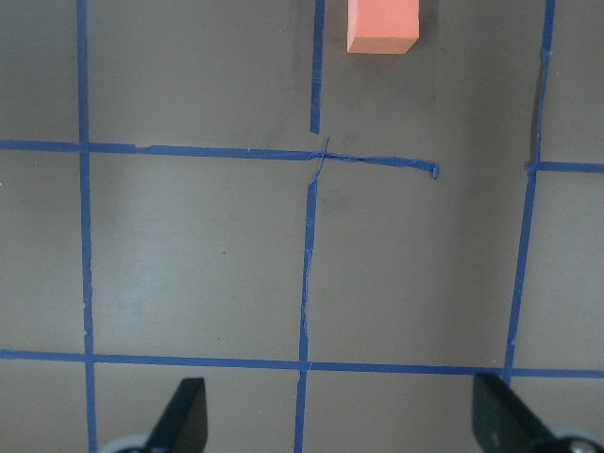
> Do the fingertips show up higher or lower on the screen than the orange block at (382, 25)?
Lower
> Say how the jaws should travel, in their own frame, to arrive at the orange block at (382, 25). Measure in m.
right by 0.057; up by 0.214; forward by 0.258
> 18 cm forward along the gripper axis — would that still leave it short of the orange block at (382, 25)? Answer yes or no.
Yes
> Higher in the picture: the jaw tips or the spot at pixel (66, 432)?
The jaw tips
